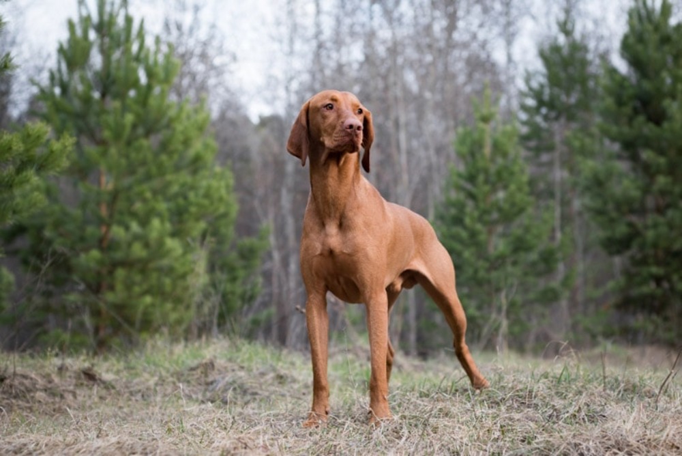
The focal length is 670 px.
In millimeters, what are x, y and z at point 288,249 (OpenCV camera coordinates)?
(-1740, 716, 22438)

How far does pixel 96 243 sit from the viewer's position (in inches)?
438

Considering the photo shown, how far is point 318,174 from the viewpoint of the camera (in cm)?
399

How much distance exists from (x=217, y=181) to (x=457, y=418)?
1002 centimetres

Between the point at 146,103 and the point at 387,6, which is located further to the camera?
the point at 387,6

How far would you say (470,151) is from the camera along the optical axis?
48.7 feet

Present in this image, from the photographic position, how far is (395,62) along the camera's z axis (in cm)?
1964

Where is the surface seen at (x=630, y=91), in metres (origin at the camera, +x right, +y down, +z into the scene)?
(6.02, -2.84, 13.98)

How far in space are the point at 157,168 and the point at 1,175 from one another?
6757 mm

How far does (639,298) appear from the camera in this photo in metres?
14.3

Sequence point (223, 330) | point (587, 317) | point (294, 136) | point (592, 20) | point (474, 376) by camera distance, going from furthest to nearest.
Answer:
point (592, 20) > point (587, 317) > point (223, 330) > point (474, 376) > point (294, 136)

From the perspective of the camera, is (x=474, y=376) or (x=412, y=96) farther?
(x=412, y=96)

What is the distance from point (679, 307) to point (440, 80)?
35.8 ft

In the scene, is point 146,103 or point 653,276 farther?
point 653,276

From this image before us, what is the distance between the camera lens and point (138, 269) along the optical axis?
11.1 m

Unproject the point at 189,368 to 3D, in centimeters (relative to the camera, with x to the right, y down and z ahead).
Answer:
(-139, 128, 617)

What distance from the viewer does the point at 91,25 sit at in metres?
11.4

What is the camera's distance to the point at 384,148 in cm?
2286

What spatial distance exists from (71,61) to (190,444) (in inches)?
385

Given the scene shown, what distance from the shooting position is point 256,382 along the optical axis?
5840 millimetres

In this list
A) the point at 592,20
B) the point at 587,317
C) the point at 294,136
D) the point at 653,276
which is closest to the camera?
the point at 294,136

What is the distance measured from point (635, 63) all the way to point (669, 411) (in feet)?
40.2

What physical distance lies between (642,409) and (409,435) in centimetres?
122
